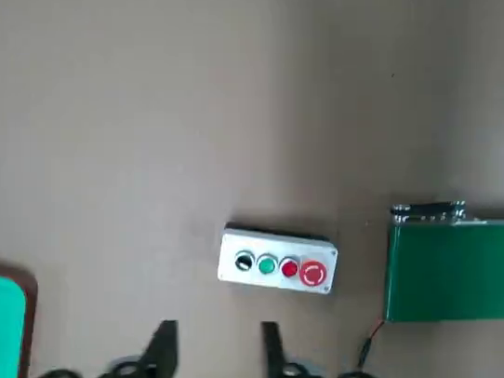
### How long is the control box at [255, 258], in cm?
close to 16.8 cm

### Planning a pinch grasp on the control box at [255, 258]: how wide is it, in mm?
I'd say 76 mm.

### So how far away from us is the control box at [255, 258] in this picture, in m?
0.524 m.

